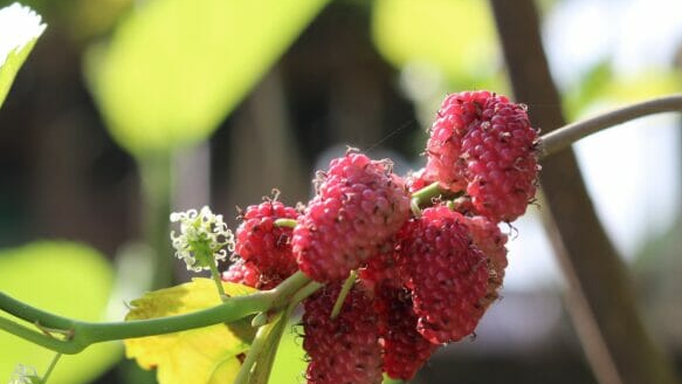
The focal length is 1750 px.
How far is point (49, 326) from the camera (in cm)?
24.4
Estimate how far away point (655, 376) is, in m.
0.365
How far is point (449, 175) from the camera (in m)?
0.265
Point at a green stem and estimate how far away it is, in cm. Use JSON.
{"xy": [122, 328], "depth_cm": 24.3}
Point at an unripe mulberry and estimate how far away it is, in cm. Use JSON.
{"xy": [342, 354], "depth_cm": 26.0}
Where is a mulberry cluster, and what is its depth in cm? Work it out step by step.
Pixel: (397, 248)
Edge pixels: (303, 347), (525, 112)
Apparent size = √((525 − 303)² + (347 − 112)²) = 323 px
Actual size ≈ 4.8 cm
Distance from the camera = focal length × actual size / apparent size = 1750 × 4.8 / 323 = 26.0 cm
